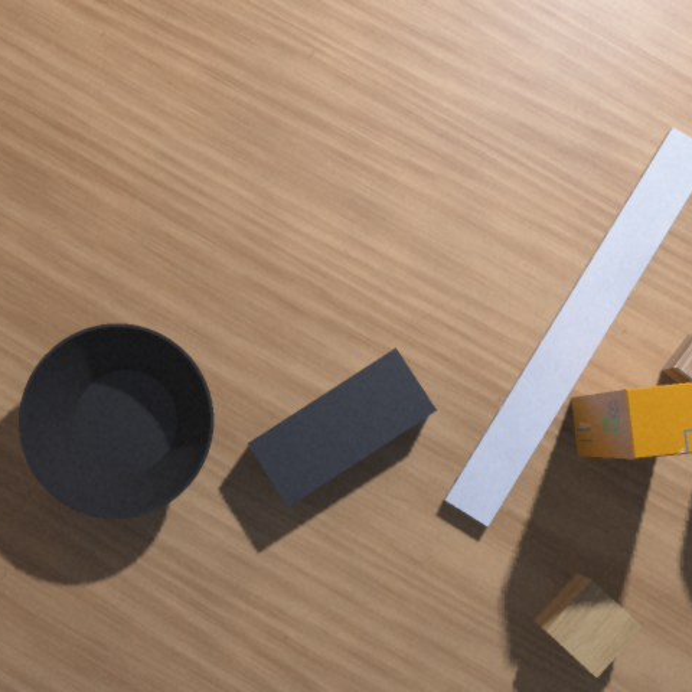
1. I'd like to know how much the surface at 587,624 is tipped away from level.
0 degrees
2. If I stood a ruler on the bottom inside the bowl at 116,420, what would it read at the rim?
4.1 cm
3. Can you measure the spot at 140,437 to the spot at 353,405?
13.6 cm
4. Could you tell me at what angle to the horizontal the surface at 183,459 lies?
59 degrees
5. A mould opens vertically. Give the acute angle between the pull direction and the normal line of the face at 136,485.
57 degrees
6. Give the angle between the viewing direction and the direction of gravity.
5 degrees
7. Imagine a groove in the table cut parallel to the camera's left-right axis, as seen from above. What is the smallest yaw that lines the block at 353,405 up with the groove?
33 degrees
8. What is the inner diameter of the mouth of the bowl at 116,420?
11.2 cm
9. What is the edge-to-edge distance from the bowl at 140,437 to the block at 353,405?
2.4 cm
